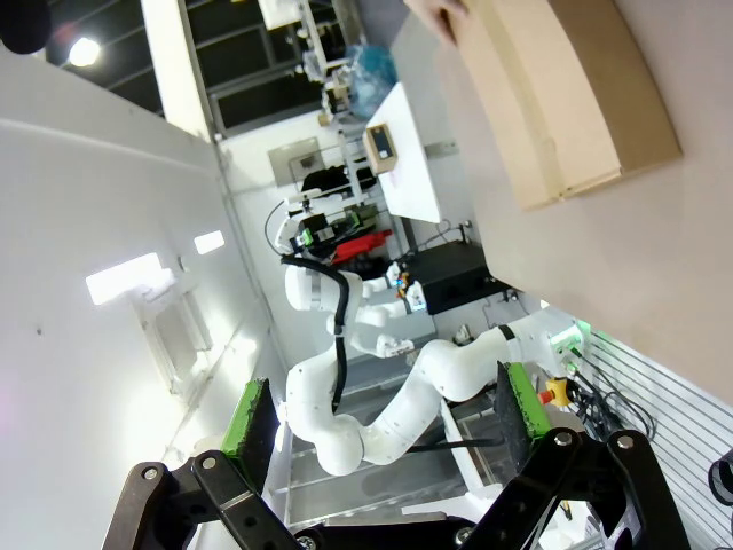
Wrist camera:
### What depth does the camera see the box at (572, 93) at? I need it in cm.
37.7 cm

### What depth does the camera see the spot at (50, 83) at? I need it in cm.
188.3 cm

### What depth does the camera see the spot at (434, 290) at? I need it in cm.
279.5 cm

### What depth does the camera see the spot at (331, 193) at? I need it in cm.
553.7 cm

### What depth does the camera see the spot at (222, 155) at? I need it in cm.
542.1 cm

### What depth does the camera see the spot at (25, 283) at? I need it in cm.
149.7 cm

